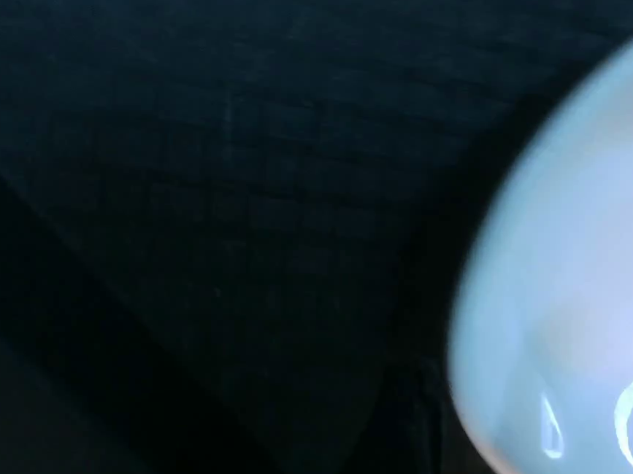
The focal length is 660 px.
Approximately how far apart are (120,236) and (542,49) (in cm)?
11.3

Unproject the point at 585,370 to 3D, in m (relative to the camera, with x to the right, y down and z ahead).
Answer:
(0.075, 0.037, 0.179)

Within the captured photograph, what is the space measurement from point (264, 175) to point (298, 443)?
0.238 ft

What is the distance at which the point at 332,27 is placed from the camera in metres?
0.150

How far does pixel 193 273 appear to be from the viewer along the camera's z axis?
15.4cm

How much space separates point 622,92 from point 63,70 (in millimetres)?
126

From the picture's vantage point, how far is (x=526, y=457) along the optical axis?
0.168 m

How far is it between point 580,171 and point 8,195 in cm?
13.1

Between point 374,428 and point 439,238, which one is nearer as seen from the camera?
point 374,428

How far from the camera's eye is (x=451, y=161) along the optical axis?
167mm

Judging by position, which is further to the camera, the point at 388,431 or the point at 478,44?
the point at 478,44

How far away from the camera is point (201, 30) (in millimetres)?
143

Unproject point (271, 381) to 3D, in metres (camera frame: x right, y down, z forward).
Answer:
(-0.011, 0.037, 0.167)

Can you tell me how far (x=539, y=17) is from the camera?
16.4 centimetres

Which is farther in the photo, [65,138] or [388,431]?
[65,138]

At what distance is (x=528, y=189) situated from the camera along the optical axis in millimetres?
161

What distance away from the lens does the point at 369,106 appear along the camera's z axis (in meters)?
0.157

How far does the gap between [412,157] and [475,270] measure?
3.3 centimetres

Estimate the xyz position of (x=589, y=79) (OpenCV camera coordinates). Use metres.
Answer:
(0.072, -0.042, 0.172)

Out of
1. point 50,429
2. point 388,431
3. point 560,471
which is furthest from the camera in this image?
point 560,471

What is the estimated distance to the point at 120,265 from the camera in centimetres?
14.8

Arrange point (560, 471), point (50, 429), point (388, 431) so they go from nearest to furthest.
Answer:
point (388, 431) < point (50, 429) < point (560, 471)
